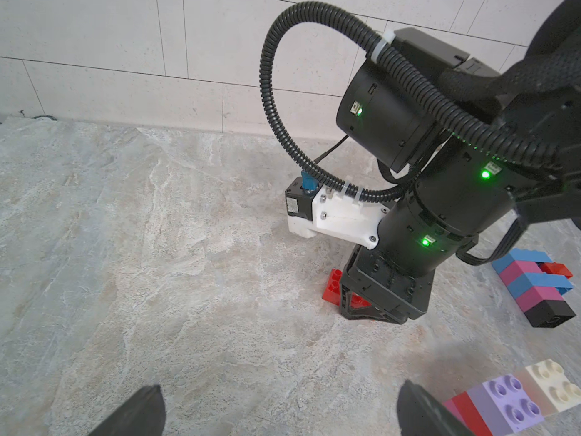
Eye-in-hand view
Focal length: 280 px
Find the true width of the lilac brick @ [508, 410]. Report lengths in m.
0.037 m
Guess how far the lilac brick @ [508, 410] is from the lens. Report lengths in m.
0.200 m
